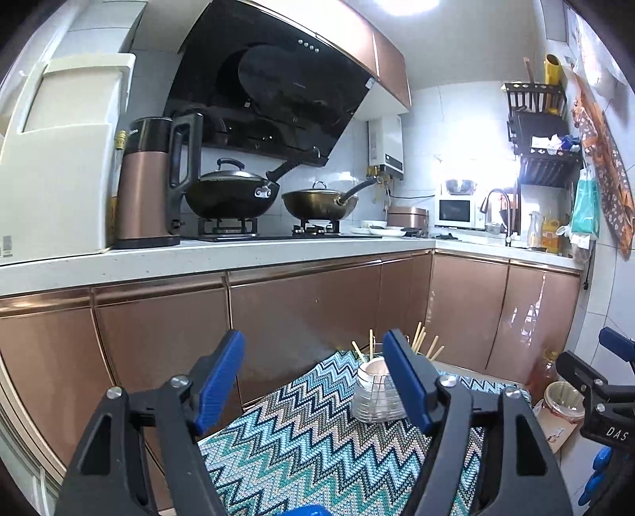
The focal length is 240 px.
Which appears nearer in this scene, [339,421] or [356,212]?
[339,421]

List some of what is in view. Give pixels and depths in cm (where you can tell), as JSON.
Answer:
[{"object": "small bin", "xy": [564, 401]}, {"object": "holder", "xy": [373, 393], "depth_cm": 40.0}, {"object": "kettle", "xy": [153, 187], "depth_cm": 36.8}]

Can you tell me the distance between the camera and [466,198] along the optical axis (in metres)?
1.511

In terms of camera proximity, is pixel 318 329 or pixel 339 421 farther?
pixel 318 329

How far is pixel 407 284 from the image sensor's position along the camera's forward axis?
104.4cm

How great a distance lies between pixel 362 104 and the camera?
4.213 ft

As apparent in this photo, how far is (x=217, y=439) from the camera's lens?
1.119ft

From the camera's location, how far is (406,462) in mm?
299

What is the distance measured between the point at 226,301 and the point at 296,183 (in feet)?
3.146

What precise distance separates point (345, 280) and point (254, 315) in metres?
0.303

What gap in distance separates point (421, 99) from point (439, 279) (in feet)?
5.329

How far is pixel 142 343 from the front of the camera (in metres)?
0.335

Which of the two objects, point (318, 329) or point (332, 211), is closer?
point (318, 329)

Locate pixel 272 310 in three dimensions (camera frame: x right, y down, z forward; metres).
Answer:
(-0.093, 0.096, 0.533)

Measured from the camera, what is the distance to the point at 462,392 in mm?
67

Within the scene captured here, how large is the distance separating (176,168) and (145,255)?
18.2 cm

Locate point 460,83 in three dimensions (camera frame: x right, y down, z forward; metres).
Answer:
(1.241, -1.559, 1.337)

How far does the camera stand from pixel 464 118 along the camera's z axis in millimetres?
1417
